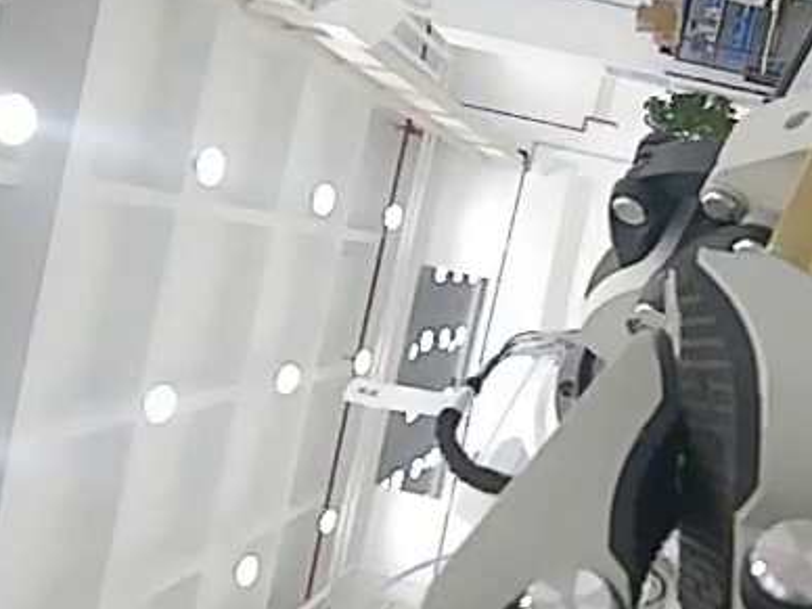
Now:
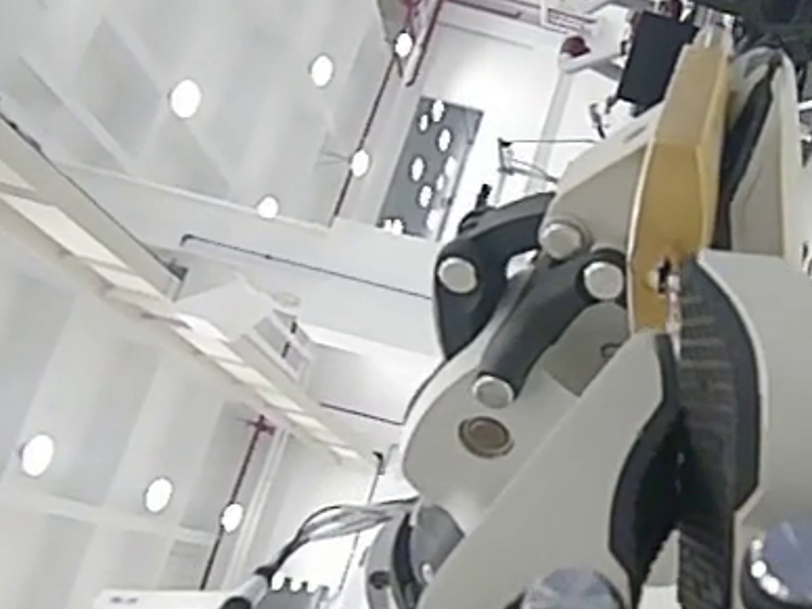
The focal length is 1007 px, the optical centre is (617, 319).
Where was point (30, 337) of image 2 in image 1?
[182, 55]
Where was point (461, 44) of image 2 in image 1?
out of view
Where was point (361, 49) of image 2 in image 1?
out of view
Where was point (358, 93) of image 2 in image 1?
out of view
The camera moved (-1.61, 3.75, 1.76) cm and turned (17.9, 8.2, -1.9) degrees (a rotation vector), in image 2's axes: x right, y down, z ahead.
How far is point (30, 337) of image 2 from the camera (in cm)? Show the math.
In image 1: (182, 55)
Lens distortion: too large to triangulate
Depth by eye ≈ 465.5 cm
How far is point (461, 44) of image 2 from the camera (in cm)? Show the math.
In image 1: out of view, so can't triangulate
Depth by eye ≈ 730.9 cm
